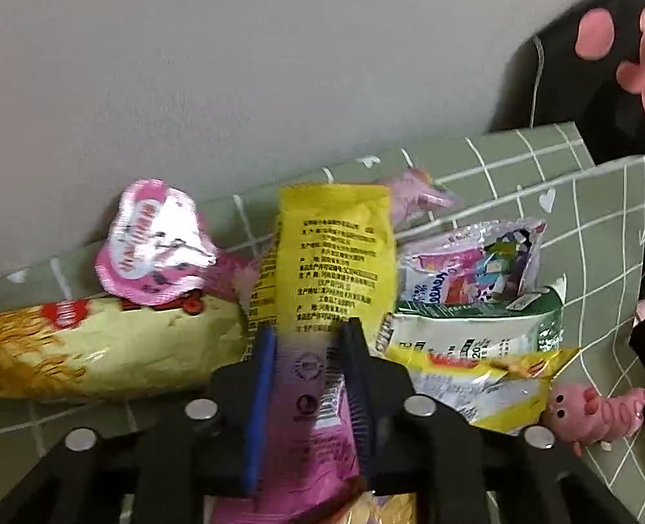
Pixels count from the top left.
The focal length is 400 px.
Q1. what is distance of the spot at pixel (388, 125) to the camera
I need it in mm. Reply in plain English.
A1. From the viewpoint of this photo, the spot at pixel (388, 125) is 210 mm away.

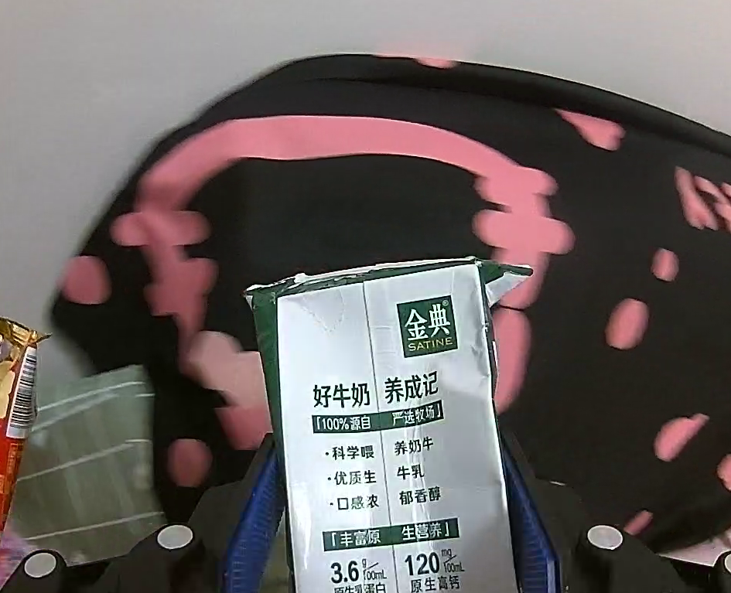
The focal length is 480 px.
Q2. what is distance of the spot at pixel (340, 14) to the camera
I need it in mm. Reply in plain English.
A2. From the viewpoint of this photo, the spot at pixel (340, 14) is 310 mm away.

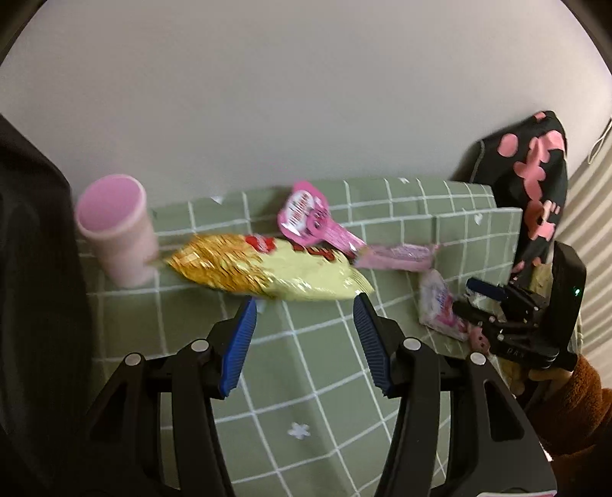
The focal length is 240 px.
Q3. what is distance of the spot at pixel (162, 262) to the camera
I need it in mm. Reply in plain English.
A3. From the viewpoint of this photo, the spot at pixel (162, 262) is 159 mm away.

